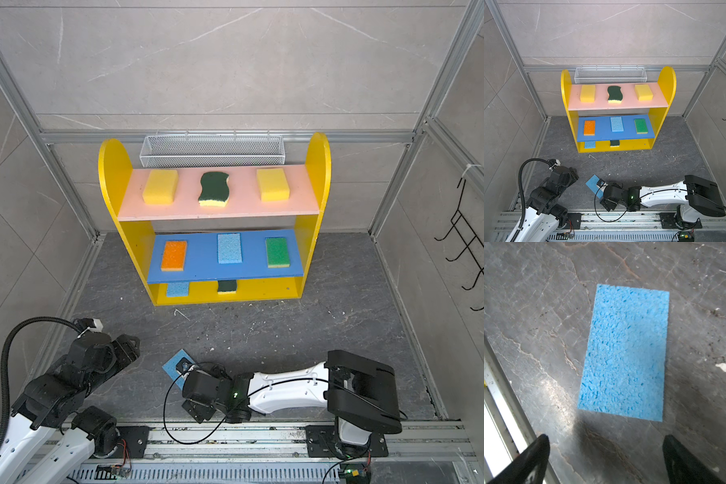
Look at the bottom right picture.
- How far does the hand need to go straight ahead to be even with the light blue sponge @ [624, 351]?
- 6.0 cm
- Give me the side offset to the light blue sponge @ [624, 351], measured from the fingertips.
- 1.9 cm right
